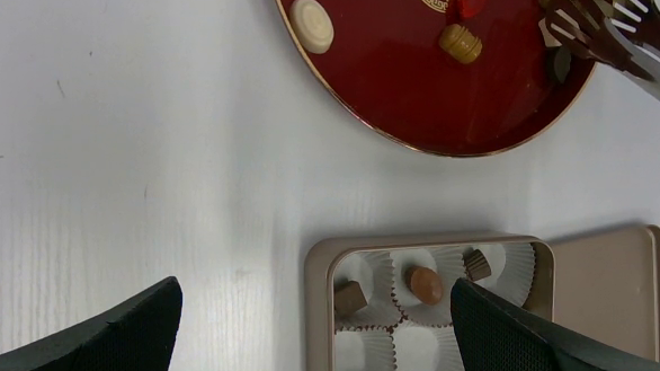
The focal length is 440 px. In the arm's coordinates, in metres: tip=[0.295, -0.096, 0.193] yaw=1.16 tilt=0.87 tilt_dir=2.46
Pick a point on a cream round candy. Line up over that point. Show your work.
Cream round candy: pixel (310, 19)
Going straight down, the gripper lands at: (243, 250)
Gap right in the image ≈ 0.044 m
Gap up in the image ≈ 0.159 m
Image right, in the arm's axes = (cos(yaw), sin(yaw)) = (cos(1.16), sin(1.16)) = (0.399, 0.917)
Image up, in the arm's axes = (-sin(yaw), cos(yaw)) = (-0.917, 0.399)
Move = gap right · image right + gap up · image up = 0.044 · (0.399, 0.917) + 0.159 · (-0.917, 0.399) = (-0.128, 0.104) m
Goal = tip + move = (0.295, -0.096) + (-0.128, 0.104) = (0.167, 0.008) m
Distance to move = √((-0.128)² + 0.104²) = 0.165 m
Lined up already (within 0.02 m)? 0.165 ≥ 0.02, so no
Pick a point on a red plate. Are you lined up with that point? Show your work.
Red plate: pixel (385, 67)
Going straight down, the gripper lands at: (243, 250)
Gap right in the image ≈ 0.106 m
Gap up in the image ≈ 0.137 m
Image right, in the arm's axes = (cos(yaw), sin(yaw)) = (cos(1.16), sin(1.16)) = (0.399, 0.917)
Image up, in the arm's axes = (-sin(yaw), cos(yaw)) = (-0.917, 0.399)
Move = gap right · image right + gap up · image up = 0.106 · (0.399, 0.917) + 0.137 · (-0.917, 0.399) = (-0.083, 0.152) m
Goal = tip + move = (0.295, -0.096) + (-0.083, 0.152) = (0.212, 0.056) m
Distance to move = √((-0.083)² + 0.152²) = 0.173 m
Lined up (within 0.02 m)? 0.173 ≥ 0.02, so no
